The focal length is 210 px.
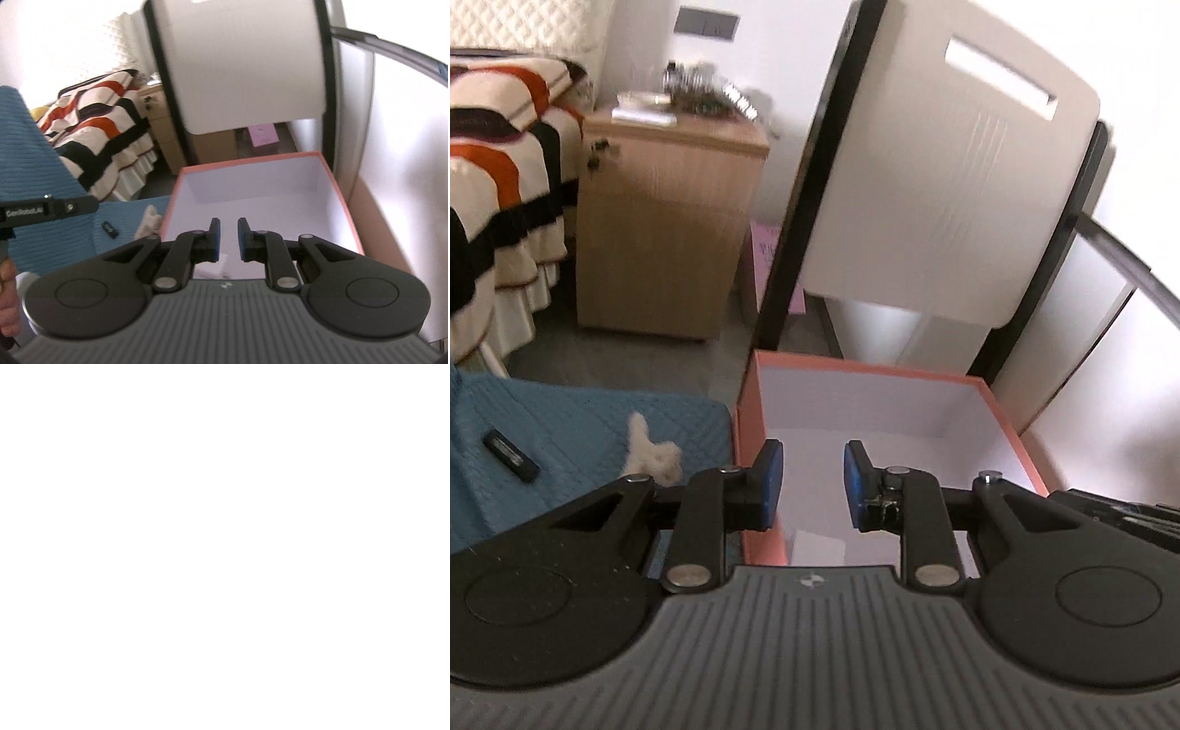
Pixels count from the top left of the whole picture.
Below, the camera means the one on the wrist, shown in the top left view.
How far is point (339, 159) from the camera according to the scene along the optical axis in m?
0.420

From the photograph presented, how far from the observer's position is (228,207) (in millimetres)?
496

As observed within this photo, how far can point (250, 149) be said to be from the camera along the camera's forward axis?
4.265 ft

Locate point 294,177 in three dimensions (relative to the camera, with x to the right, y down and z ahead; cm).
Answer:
(15.0, 1.1, 45.2)

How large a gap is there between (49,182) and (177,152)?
2.476ft

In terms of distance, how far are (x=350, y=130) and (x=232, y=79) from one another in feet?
0.812

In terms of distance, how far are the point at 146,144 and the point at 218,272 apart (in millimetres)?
851

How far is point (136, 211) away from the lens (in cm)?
54.7

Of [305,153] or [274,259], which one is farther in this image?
[305,153]

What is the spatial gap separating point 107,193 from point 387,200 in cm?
84.8

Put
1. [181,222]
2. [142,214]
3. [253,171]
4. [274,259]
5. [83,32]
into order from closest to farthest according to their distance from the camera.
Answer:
[274,259], [181,222], [253,171], [142,214], [83,32]

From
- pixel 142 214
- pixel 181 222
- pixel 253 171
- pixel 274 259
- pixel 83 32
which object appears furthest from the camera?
pixel 83 32

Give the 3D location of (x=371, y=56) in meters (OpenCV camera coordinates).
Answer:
(0.210, -0.171, 0.213)

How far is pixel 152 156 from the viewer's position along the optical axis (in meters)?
1.133

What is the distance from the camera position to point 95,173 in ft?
2.163

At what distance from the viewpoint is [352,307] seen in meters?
0.040

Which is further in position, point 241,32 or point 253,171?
point 253,171

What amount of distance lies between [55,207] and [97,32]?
1419 mm

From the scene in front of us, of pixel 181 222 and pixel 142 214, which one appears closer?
pixel 181 222

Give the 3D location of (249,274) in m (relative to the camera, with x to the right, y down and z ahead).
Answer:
(0.041, 0.190, 0.355)

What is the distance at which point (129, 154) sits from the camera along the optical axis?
0.859m

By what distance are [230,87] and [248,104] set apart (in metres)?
0.050

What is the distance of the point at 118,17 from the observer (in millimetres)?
875
